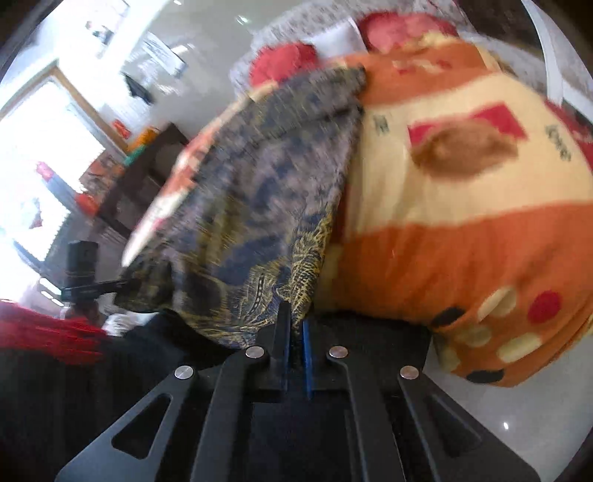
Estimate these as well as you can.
Q1. The point at (x=157, y=213) from the point at (x=178, y=135), distance? (in millimeters)
A1. Approximately 1758 millimeters

Q2. Camera distance of the point at (x=424, y=298)? (in millimeters)
A2. Approximately 138 millimeters

Q3. What's the z-distance of the point at (x=157, y=213) from the camera? (in millimeters)
A3. Approximately 581 millimeters

Q4. Out of the point at (x=263, y=391) and the point at (x=137, y=136), which one is the farther away?
A4. The point at (x=137, y=136)

Q5. Tell me the distance from the viewpoint to the point at (x=446, y=347). (in millimeters)
A5. Approximately 134 millimeters

Q6. Looking at this photo, what's the depth of the point at (x=338, y=363)? (in millimeters)
A6. Approximately 73 millimeters

